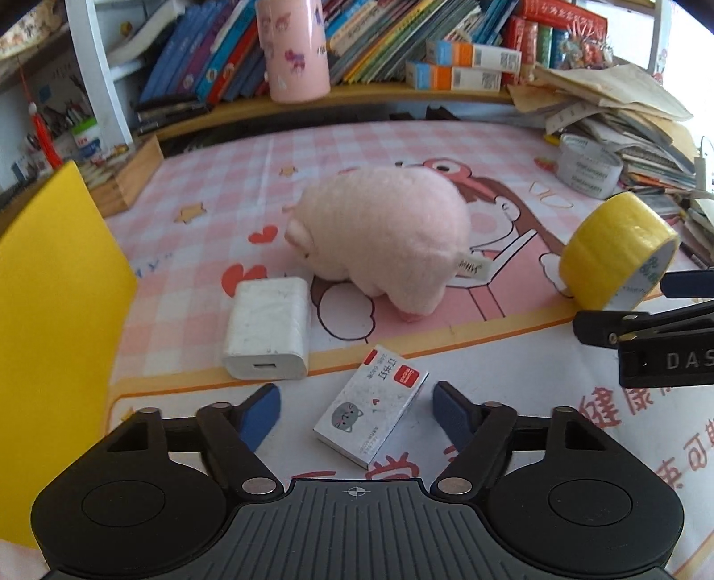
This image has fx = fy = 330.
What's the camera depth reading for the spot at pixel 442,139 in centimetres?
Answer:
36.6 centimetres
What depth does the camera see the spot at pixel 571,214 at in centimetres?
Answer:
26.3 centimetres
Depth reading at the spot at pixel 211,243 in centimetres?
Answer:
25.3 centimetres
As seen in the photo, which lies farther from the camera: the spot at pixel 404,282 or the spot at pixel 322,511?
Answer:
The spot at pixel 404,282
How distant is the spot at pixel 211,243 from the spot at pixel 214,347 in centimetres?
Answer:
10.7 centimetres
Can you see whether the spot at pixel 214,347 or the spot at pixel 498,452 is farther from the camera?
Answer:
The spot at pixel 214,347
